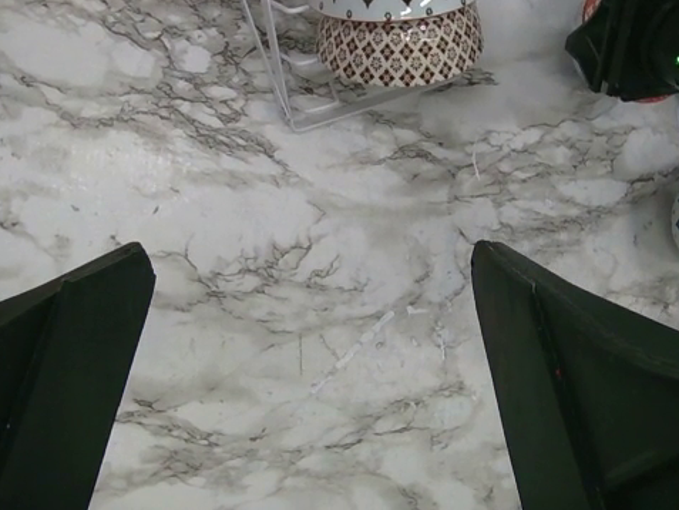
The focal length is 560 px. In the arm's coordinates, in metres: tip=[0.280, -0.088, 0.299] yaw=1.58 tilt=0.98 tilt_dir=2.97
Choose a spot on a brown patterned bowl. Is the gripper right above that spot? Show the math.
Brown patterned bowl: at (423, 51)
Where the gripper would land: (231, 238)
Offset right in the picture ≈ 0.102 m
Offset up in the picture ≈ 0.112 m
Picture right, in the arm's axes = (cos(yaw), sin(yaw)) = (cos(1.58), sin(1.58)) = (-0.009, 1.000)
Picture up, in the arm's axes = (-sin(yaw), cos(yaw)) = (-1.000, -0.009)
Move = offset right · picture right + offset up · picture up = 0.102 · (-0.009, 1.000) + 0.112 · (-1.000, -0.009) = (-0.113, 0.101) m
New position = tip + move = (0.280, -0.088) + (-0.113, 0.101) = (0.167, 0.013) m
Length of the move = √((-0.113)² + 0.101²) = 0.152 m
Lined up (within 0.02 m)? 0.152 ≥ 0.02, so no
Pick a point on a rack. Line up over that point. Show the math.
Rack: at (302, 91)
Where the gripper would land: (231, 238)
Offset right in the picture ≈ 0.054 m
Offset up in the picture ≈ 0.116 m
Picture right, in the arm's axes = (cos(yaw), sin(yaw)) = (cos(1.58), sin(1.58)) = (-0.009, 1.000)
Picture up, in the arm's axes = (-sin(yaw), cos(yaw)) = (-1.000, -0.009)
Move = offset right · picture right + offset up · picture up = 0.054 · (-0.009, 1.000) + 0.116 · (-1.000, -0.009) = (-0.116, 0.053) m
New position = tip + move = (0.280, -0.088) + (-0.116, 0.053) = (0.164, -0.035) m
Length of the move = √((-0.116)² + 0.053²) = 0.128 m
Lined up to begin with (within 0.02 m)? 0.128 ≥ 0.02, so no
